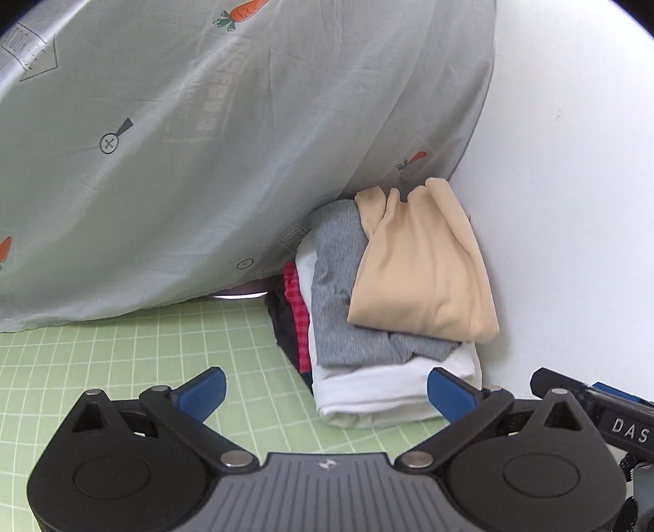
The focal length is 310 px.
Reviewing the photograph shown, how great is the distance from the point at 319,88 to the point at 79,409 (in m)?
0.42

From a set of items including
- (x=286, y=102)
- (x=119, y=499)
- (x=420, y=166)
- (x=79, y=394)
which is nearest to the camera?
(x=119, y=499)

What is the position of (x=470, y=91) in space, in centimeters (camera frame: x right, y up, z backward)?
(24.5, 35.2, -38.7)

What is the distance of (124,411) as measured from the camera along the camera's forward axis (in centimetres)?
7.6

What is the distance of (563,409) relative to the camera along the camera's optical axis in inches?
2.81

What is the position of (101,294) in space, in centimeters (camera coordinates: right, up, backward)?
(-36.0, 0.6, -39.0)

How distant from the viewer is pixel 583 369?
0.29 metres

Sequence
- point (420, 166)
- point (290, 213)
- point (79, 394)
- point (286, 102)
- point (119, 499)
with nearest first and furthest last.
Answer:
point (119, 499) → point (79, 394) → point (286, 102) → point (290, 213) → point (420, 166)

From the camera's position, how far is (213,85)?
288 millimetres

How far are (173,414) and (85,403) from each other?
34 millimetres

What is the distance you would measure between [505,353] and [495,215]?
214 mm

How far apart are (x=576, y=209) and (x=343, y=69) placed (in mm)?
361

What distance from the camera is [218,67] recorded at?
0.27 m

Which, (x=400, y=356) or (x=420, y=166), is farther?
(x=420, y=166)

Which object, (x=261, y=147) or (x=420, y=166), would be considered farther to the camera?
(x=420, y=166)

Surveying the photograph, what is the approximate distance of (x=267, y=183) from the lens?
39.7cm

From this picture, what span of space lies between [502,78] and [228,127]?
43.4 centimetres

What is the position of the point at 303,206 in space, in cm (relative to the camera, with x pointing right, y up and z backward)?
(-3.4, 13.8, -44.4)

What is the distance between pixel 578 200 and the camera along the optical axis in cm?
28.1

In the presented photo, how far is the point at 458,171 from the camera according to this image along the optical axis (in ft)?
1.52

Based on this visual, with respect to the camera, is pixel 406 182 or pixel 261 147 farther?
pixel 406 182

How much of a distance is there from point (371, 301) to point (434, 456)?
0.884ft

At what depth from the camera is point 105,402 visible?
0.07 m
